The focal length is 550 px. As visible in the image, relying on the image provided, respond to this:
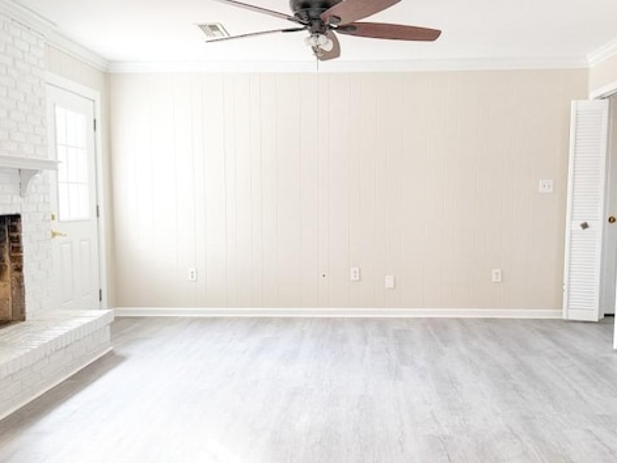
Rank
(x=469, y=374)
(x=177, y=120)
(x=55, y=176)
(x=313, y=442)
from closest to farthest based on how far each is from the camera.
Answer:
(x=313, y=442) → (x=469, y=374) → (x=55, y=176) → (x=177, y=120)

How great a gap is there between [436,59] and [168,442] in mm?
4290

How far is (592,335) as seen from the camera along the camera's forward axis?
4.72m

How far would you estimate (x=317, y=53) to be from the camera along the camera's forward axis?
3.37 meters

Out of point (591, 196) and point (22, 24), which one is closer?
point (22, 24)

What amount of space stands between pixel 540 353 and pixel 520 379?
2.39 ft

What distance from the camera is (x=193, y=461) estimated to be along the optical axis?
252 cm

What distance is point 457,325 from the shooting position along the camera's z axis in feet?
16.8

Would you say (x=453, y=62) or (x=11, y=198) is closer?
(x=11, y=198)

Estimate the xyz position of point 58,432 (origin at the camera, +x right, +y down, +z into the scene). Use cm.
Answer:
(-130, 104, 286)

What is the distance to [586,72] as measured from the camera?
5.34m

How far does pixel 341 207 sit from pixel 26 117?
285 centimetres

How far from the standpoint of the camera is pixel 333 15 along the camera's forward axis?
9.58ft

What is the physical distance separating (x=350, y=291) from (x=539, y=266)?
1.93 meters

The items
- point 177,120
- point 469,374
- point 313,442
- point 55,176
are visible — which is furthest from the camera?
point 177,120

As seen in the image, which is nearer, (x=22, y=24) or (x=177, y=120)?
(x=22, y=24)

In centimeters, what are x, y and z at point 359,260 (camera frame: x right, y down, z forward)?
(53, 30, 558)

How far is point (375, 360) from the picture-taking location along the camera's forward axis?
4075mm

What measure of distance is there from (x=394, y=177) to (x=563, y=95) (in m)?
1.85

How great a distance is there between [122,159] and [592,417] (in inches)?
187

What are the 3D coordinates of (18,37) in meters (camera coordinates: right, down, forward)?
(-2.06, -1.38, 4.07)

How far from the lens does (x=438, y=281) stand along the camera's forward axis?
5.52m

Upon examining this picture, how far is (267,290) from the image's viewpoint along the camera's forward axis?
563 centimetres
